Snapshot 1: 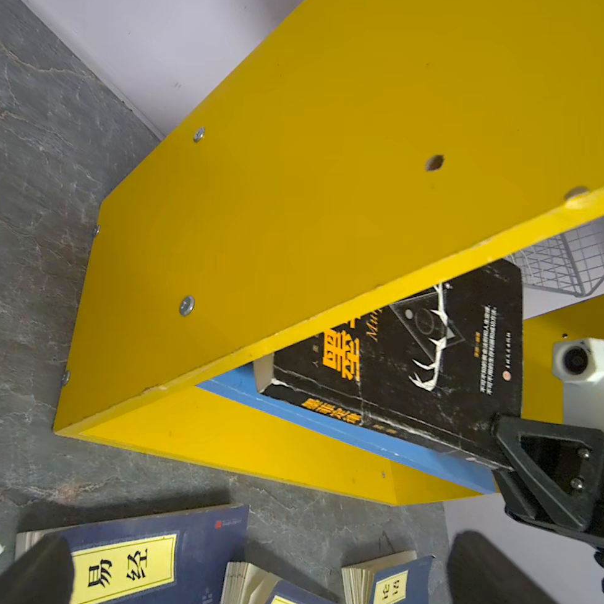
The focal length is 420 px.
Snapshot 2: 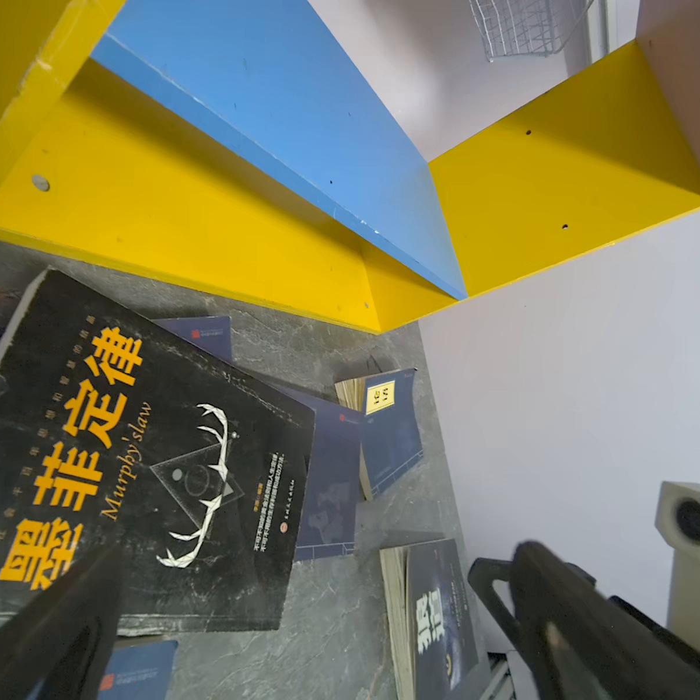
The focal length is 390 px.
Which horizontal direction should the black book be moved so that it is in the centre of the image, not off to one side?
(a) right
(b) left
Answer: a
